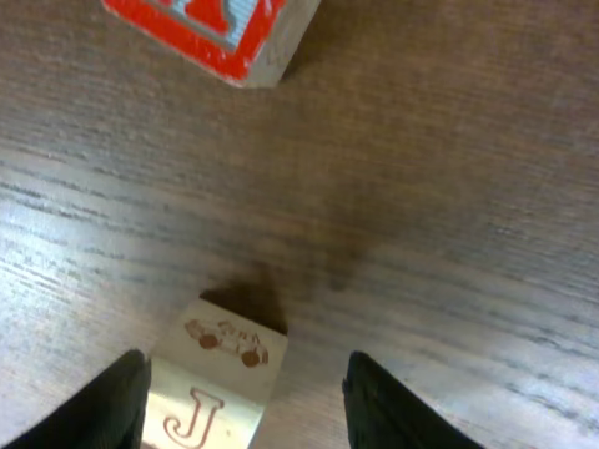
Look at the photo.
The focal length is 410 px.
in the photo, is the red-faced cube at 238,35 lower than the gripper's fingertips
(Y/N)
N
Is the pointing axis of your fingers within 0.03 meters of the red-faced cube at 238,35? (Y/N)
N
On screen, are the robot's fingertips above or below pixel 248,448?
above
